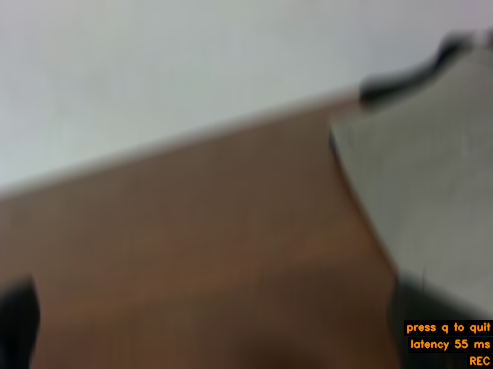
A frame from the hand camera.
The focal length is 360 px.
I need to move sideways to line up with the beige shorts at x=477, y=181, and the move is 214 millimeters to the right.
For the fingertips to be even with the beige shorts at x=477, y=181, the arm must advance 188 millimeters.
